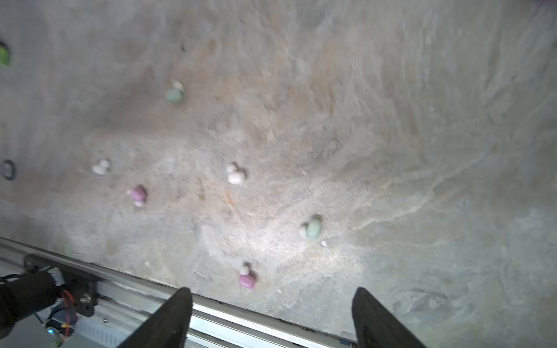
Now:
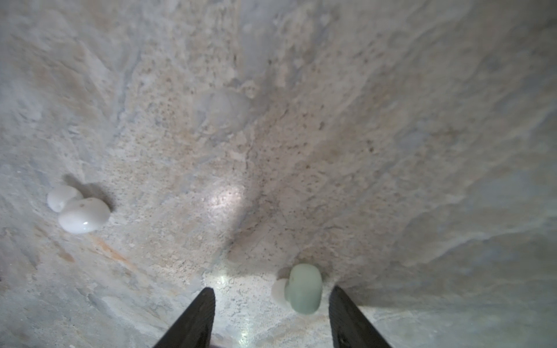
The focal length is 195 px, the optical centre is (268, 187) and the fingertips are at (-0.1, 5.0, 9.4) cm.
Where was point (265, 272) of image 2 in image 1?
[297, 223]
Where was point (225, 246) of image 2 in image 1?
[285, 207]
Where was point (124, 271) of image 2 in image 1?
[228, 210]
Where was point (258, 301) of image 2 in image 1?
[288, 240]
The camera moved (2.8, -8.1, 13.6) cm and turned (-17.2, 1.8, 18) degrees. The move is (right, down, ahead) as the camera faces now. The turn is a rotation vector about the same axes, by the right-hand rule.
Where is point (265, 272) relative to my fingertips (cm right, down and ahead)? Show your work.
Match in image 1: (297, 223)
Lens distortion: small
With the camera's turn undone = (297, 223) rotated by (17.2, -1.8, -18) degrees = (291, 155)
Disparity in y = 155 − 272 = -117 px
Pixels from centre = 155 − 187 = -32 px
Depth = (focal length × move down − pixels from centre × move ahead) ÷ disparity = (195 × (-8.1) − (-32) × 13.6) ÷ (-117) = (-1579.5 − (-435.2)) ÷ (-117) = -1144.3 ÷ (-117) = 9.8 cm
Right of the camera ≈ -0.1 cm
Down from the camera ≈ 3.9 cm
From the fingertips = (right, down, depth) − fingertips = (-0.1, 3.9, 9.8) − (-0.1, 5.0, 9.4) = (0.0, -1.1, 0.4) cm
Between the fingers? maybe
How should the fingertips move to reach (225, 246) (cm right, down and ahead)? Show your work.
Match in image 1: (285, 207)
Lens distortion: small
With the camera's turn undone = (285, 207) rotated by (17.2, -1.8, -18) degrees = (275, 143)
Disparity in y = 143 − 246 = -103 px
Pixels from centre = 143 − 187 = -44 px
Depth = (focal length × move down − pixels from centre × move ahead) ÷ disparity = (195 × (-8.1) − (-44) × 13.6) ÷ (-103) = (-1579.5 − (-598.4)) ÷ (-103) = -981.1 ÷ (-103) = 9.5 cm
Right of the camera ≈ -2.1 cm
Down from the camera ≈ 2.7 cm
From the fingertips = (right, down, depth) − fingertips = (-2.1, 2.7, 9.5) − (-0.1, 5.0, 9.4) = (-2.0, -2.3, 0.1) cm
Between the fingers? no
